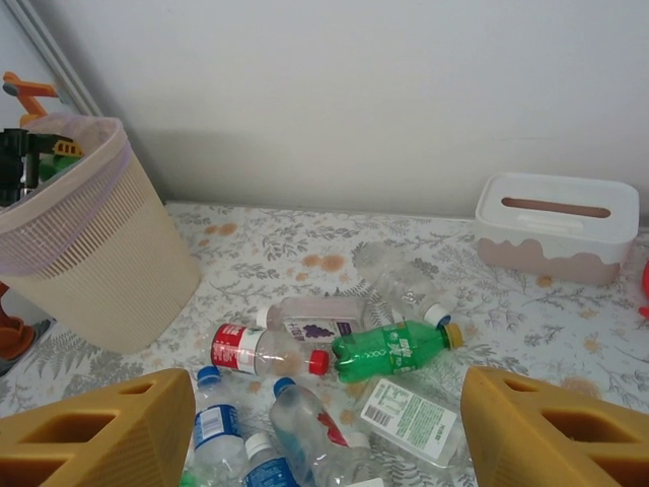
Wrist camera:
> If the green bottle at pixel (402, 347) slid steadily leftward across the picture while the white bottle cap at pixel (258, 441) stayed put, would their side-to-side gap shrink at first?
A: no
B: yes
B: yes
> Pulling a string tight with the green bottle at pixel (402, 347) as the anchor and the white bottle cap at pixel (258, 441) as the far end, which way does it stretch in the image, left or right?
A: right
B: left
B: left
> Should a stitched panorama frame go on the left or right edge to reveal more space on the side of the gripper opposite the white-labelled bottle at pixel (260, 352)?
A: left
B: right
B: right
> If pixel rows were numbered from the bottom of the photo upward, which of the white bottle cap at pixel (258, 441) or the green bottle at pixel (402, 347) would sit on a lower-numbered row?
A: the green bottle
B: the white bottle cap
B: the white bottle cap
